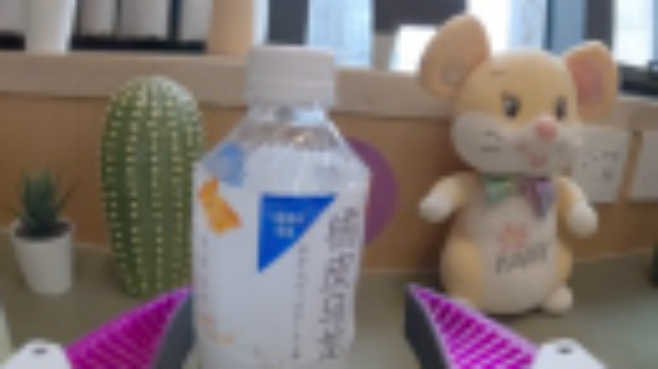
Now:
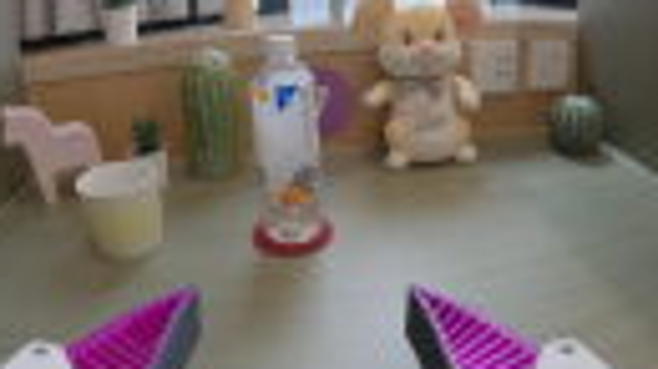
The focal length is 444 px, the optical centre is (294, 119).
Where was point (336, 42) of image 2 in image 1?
[381, 101]
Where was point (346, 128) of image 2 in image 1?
[374, 241]
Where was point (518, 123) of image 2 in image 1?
[607, 247]
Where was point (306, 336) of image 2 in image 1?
out of view
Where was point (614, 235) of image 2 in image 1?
out of view
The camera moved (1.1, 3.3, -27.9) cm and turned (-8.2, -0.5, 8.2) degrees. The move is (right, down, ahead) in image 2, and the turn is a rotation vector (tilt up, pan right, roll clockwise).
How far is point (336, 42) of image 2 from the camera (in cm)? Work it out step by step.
Same point in image 1: (381, 101)
Lens distortion: small
Corrected for the turn = (381, 101) rotated by (8.2, 0.5, -8.2) degrees = (379, 24)
Disparity in x = 379 − 336 = 43 px
Pixels from centre = 379 − 294 = 85 px
Depth = (focal length × move right − pixels from centre × move ahead) ÷ disparity = (444 × 1.1 − 85 × (-27.9)) ÷ 43 = (488.4 − (-2371.5)) ÷ 43 = 2859.9 ÷ 43 = 66.5 cm
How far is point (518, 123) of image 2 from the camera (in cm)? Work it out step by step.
Same point in image 1: (607, 247)
Lens distortion: too large to triangulate
Depth ≈ 72.7 cm
